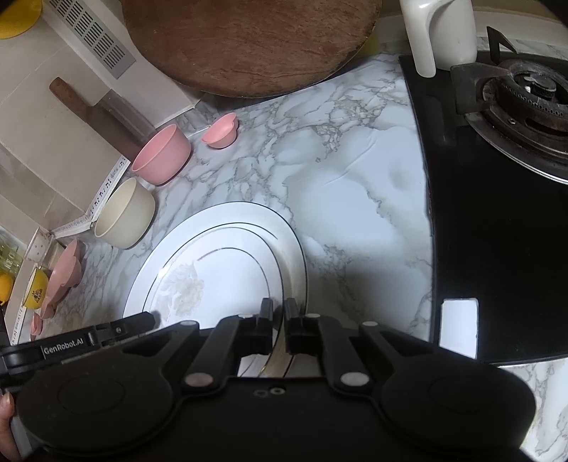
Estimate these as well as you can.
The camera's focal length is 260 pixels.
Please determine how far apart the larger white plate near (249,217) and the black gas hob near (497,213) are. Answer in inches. 7.6
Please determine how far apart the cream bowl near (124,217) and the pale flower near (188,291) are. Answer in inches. 7.7
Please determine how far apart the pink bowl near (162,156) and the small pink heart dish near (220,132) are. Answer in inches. 4.1
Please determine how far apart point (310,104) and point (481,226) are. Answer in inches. 11.2
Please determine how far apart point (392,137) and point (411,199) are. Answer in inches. 3.3
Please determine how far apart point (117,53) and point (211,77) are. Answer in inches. 8.2
